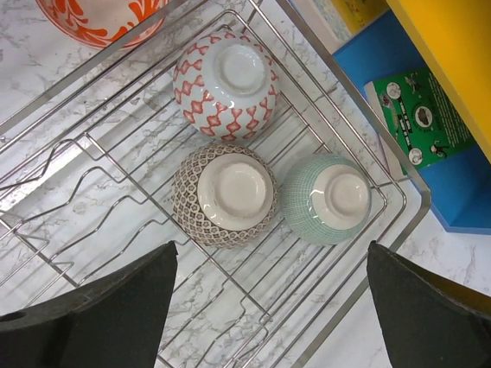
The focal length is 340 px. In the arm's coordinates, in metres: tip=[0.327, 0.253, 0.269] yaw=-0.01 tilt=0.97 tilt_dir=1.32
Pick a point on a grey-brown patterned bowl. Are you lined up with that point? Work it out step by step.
Grey-brown patterned bowl: at (225, 194)
Spot straight below the gripper: (207, 239)
Gap right in the image ≈ 0.012 m
Gap up in the image ≈ 0.042 m
Image right, in the arm's axes = (cos(yaw), sin(yaw)) = (cos(-0.01), sin(-0.01)) = (1.000, -0.010)
Image up, in the arm's axes = (-sin(yaw), cos(yaw)) = (0.010, 1.000)
Move = gap right × image right + gap up × image up = 0.012 × (1.000, -0.010) + 0.042 × (0.010, 1.000) = (0.012, 0.042) m
Goal = tip + move = (0.327, 0.253) + (0.012, 0.042) = (0.339, 0.295) m
Distance to move = √(0.012² + 0.042²) = 0.044 m
Lined up (within 0.02 m)? 0.044 ≥ 0.02, so no
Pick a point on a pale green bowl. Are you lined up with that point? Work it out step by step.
Pale green bowl: at (327, 197)
Spot straight below the gripper: (207, 239)
Gap right in the image ≈ 0.121 m
Gap up in the image ≈ 0.042 m
Image right, in the arm's axes = (cos(yaw), sin(yaw)) = (cos(-0.01), sin(-0.01)) = (1.000, -0.010)
Image up, in the arm's axes = (-sin(yaw), cos(yaw)) = (0.010, 1.000)
Move = gap right × image right + gap up × image up = 0.121 × (1.000, -0.010) + 0.042 × (0.010, 1.000) = (0.121, 0.041) m
Goal = tip + move = (0.327, 0.253) + (0.121, 0.041) = (0.448, 0.294) m
Distance to move = √(0.121² + 0.041²) = 0.128 m
Lined up (within 0.02 m)? 0.128 ≥ 0.02, so no
